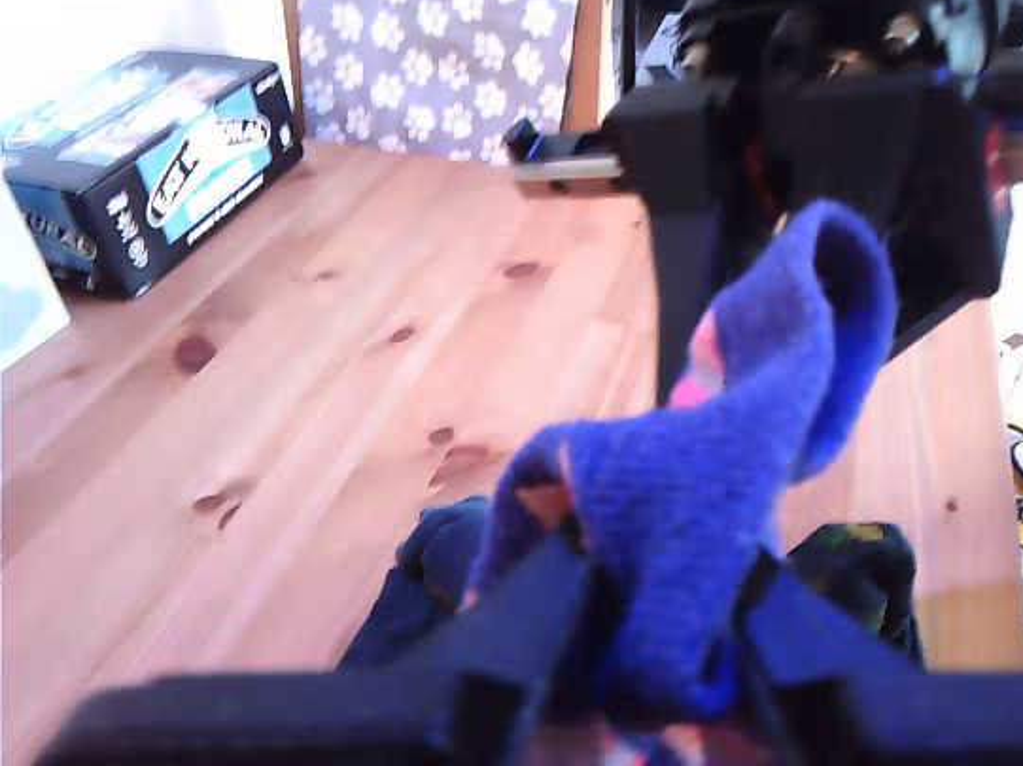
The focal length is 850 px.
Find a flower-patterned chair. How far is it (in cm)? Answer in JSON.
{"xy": [445, 38], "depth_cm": 80.3}
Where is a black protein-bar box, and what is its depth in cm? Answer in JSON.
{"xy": [161, 163], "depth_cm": 62.9}
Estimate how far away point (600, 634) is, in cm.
9.7
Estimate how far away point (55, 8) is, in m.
0.678
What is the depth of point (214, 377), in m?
0.559
